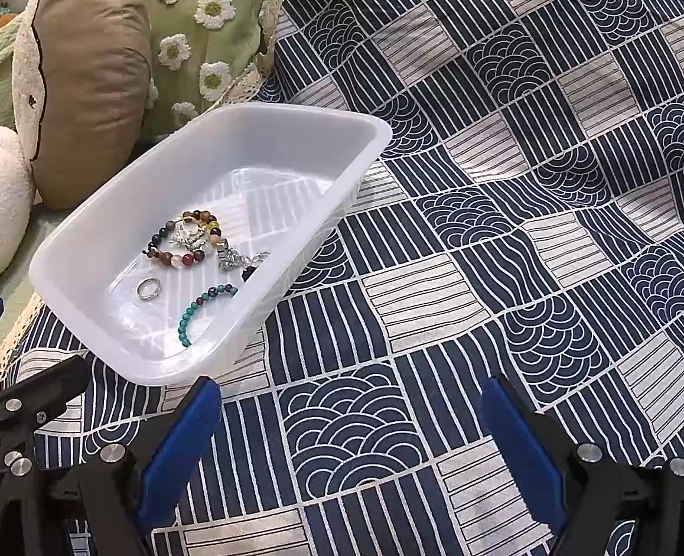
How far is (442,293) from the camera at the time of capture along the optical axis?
9.86 inches

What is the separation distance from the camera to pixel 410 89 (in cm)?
35.5

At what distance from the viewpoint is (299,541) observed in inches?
5.94

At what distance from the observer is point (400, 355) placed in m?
0.221

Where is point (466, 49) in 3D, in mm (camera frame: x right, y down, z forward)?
(128, -235, 305)

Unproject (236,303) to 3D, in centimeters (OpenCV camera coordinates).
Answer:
(-5.1, 1.2, 17.0)

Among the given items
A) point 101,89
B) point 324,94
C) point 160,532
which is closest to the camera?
point 160,532

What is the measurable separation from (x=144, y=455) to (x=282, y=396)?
0.461ft

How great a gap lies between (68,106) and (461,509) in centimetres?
45.0

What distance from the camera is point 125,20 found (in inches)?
9.22

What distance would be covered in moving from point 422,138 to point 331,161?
0.118 metres

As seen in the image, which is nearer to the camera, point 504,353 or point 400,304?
point 504,353

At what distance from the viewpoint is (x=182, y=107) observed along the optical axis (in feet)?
1.203

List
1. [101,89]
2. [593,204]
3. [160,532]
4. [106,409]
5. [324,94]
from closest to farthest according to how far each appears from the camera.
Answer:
1. [160,532]
2. [106,409]
3. [101,89]
4. [593,204]
5. [324,94]

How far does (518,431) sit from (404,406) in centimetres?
12.1

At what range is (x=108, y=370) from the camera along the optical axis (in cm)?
22.0

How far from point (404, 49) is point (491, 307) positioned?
0.947 ft

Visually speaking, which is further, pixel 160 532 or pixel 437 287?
pixel 437 287

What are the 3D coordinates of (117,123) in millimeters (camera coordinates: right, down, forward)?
(-224, -153, 287)

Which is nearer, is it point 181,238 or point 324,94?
point 181,238

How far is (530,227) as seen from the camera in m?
0.283

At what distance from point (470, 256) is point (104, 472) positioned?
0.270 metres

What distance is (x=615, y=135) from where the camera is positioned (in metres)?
0.271
